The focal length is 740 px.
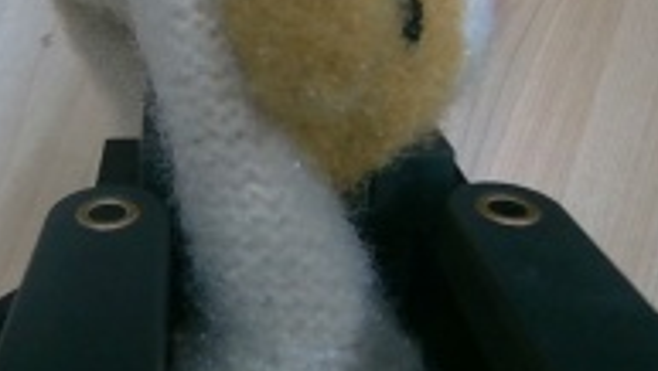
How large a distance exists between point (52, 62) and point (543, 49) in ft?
0.499

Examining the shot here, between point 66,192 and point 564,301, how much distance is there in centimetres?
14.7

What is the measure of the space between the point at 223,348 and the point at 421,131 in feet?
0.108

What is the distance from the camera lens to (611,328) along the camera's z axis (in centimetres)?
6.7

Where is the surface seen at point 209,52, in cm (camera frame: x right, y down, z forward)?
(-1.3, -1.4, 7.8)

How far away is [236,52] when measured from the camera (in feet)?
0.257

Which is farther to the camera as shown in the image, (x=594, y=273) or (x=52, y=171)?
(x=52, y=171)

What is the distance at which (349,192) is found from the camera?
0.282 ft

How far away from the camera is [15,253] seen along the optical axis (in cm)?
17.9

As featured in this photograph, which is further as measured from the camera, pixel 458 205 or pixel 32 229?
pixel 32 229

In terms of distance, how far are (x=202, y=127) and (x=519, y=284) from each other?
0.035 meters

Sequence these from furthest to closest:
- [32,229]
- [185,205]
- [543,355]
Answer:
[32,229] > [185,205] > [543,355]

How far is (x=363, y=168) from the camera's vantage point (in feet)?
0.279

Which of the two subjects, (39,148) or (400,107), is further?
(39,148)

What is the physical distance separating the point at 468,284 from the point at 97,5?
66mm

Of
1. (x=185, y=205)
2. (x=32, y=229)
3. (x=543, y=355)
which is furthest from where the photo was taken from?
(x=32, y=229)

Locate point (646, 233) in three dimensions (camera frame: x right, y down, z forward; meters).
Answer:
(0.092, 0.013, 0.238)

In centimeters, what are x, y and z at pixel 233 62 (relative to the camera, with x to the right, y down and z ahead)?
(-1.0, -1.3, 7.9)

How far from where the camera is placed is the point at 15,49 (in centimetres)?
19.2

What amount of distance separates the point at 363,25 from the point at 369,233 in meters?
0.025

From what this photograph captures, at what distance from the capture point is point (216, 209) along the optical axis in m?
0.081

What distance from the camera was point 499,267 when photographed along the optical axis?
0.242 feet

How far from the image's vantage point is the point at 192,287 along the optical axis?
0.275 ft
